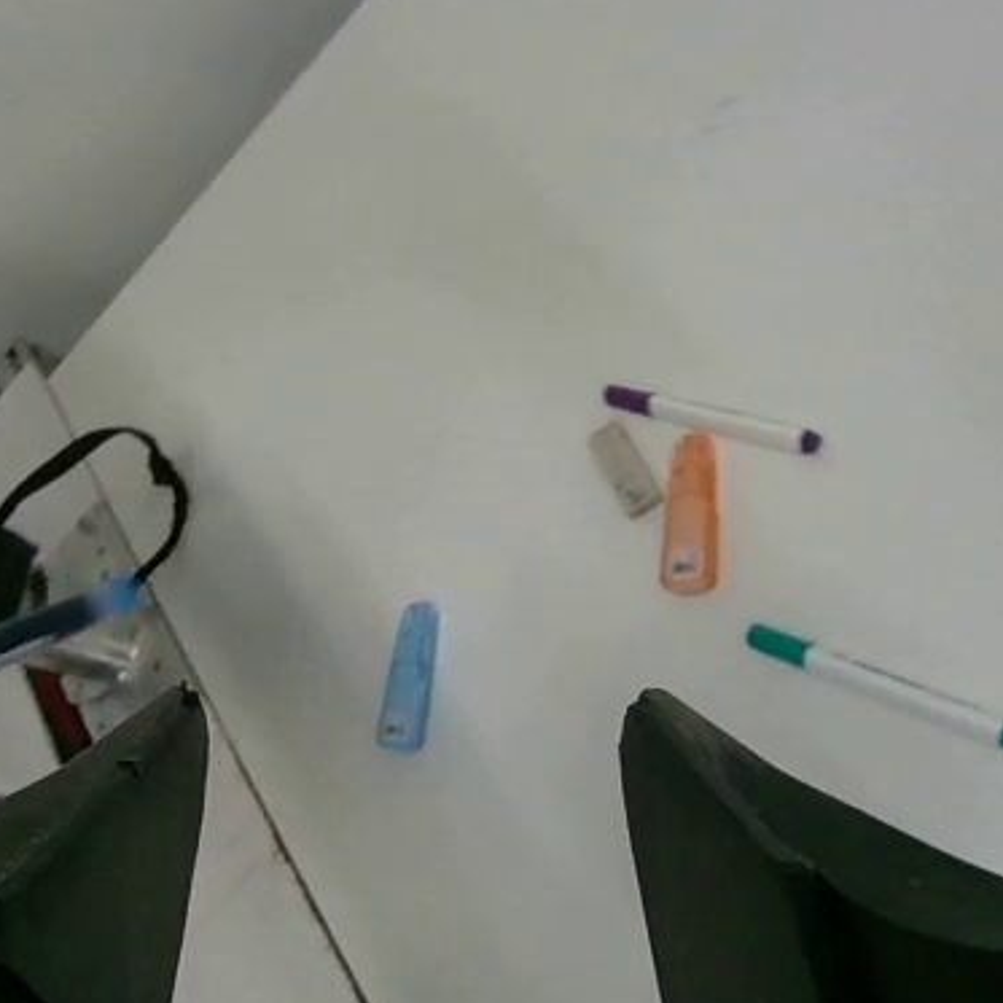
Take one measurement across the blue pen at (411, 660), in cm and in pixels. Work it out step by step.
Real span ~ 8.6 cm
Opposite edges: (399, 751), (420, 602)
Span in the image = sqrt((420 - 399)**2 + (751 - 602)**2) = 150 px
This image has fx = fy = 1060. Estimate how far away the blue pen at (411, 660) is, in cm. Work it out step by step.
Distance = focal length * real span / span in the image = 1060 * 8.6 / 150 = 60.8 cm
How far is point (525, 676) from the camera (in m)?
0.566
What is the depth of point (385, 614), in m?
0.628
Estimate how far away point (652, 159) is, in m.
0.626
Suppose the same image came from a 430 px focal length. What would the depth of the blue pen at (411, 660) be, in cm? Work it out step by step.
Distance = focal length * real span / span in the image = 430 * 8.6 / 150 = 24.7 cm
